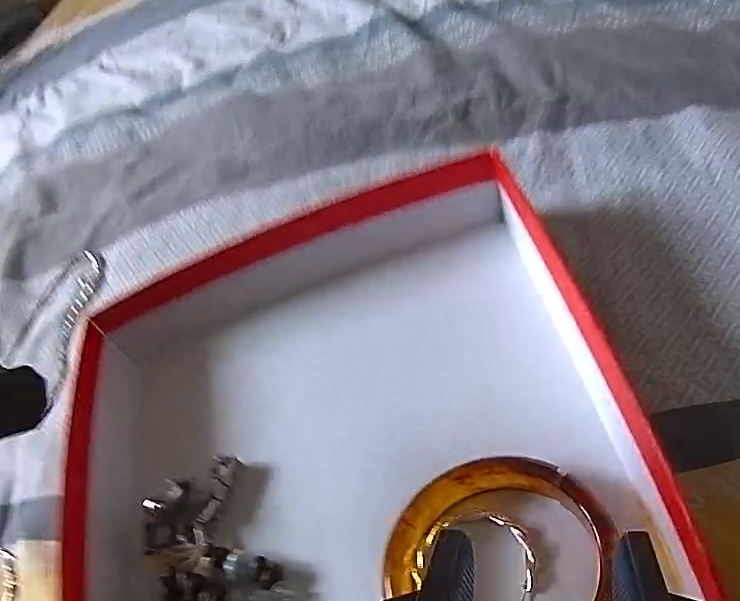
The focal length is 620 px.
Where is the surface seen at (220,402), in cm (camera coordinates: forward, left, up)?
(25.9, 6.6, -4.1)

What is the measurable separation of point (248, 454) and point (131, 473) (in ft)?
0.201

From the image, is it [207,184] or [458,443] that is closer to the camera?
[458,443]

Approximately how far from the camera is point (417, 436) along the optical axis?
0.217m

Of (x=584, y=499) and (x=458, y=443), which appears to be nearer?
(x=584, y=499)

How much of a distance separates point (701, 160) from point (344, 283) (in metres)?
0.180

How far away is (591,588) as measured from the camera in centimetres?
16.0

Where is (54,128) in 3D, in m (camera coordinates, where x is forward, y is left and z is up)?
(0.659, 0.393, 0.214)

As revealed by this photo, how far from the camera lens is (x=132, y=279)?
0.352 metres

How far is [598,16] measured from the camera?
1.405ft

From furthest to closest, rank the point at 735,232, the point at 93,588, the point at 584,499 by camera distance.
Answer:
1. the point at 735,232
2. the point at 93,588
3. the point at 584,499

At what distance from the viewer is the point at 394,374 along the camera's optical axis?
0.782 ft

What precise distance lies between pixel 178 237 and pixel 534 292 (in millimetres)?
222

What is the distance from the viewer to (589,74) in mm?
350

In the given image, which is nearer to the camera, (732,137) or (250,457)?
(250,457)

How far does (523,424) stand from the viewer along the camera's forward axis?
0.205 metres

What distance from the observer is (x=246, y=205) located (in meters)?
0.353

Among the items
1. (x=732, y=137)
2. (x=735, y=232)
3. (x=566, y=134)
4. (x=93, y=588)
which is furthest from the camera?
(x=566, y=134)

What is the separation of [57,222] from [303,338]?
311 millimetres

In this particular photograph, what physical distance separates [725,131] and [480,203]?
0.139 metres

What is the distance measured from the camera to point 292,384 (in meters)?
0.252

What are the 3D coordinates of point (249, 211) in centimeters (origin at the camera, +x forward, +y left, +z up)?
(34.7, 7.0, 5.1)
